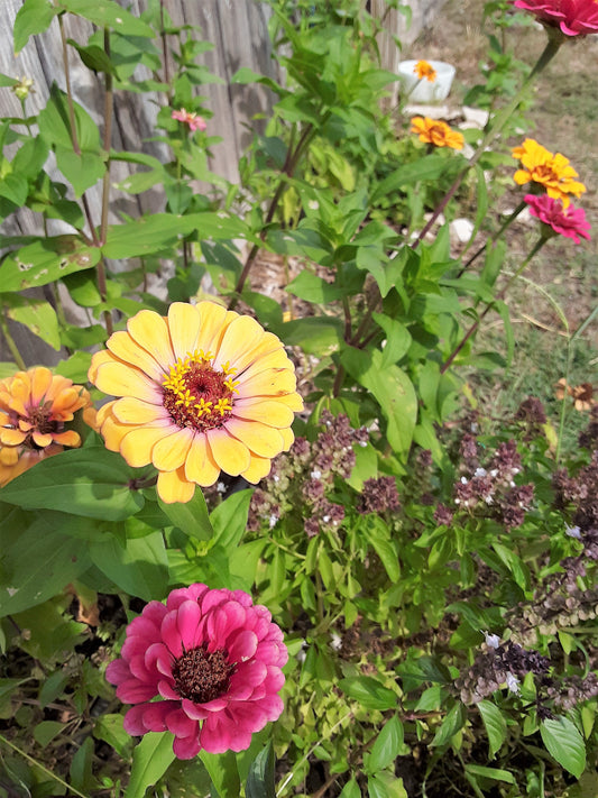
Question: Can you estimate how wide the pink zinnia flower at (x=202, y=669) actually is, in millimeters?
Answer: Measured across, the pink zinnia flower at (x=202, y=669) comes to 75 mm.

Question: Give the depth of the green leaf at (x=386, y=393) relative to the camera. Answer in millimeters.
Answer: The scene depth at the green leaf at (x=386, y=393) is 489 mm.

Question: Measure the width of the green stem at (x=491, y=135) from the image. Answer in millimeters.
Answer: Measured across, the green stem at (x=491, y=135) comes to 6 mm.

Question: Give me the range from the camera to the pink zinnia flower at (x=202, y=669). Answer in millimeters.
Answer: The distance from the camera to the pink zinnia flower at (x=202, y=669) comes out to 339 mm.

